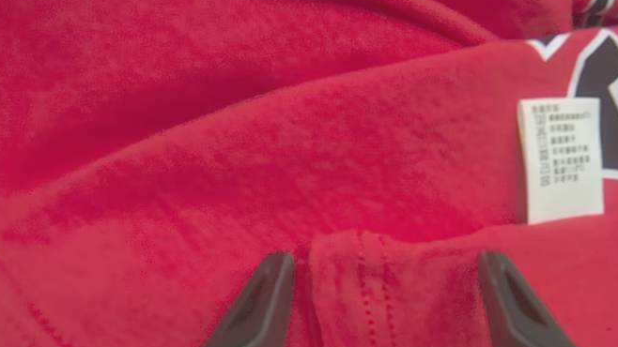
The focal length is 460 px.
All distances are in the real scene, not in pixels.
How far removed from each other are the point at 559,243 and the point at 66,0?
12.7 centimetres

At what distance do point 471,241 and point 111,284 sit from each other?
3.11 inches

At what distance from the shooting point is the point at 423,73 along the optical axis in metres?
0.10

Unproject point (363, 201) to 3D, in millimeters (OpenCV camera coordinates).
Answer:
(13, 6, 106)

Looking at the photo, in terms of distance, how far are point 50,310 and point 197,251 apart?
0.03m

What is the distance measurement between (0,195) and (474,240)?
0.347 feet

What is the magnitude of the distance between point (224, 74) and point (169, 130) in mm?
17

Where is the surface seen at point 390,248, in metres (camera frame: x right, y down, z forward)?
(0.018, 0.017, 0.101)

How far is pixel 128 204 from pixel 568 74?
0.358 ft

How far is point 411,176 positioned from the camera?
0.10 m

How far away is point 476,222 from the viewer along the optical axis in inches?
4.18

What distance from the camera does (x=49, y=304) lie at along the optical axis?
10.0 cm

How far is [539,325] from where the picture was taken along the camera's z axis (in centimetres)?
7.4

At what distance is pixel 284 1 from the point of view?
0.11m

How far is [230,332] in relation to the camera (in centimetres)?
8.1

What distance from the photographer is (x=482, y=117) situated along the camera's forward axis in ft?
0.34

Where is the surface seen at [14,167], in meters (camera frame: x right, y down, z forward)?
(-0.063, -0.001, 0.112)

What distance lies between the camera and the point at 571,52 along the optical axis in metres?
0.11
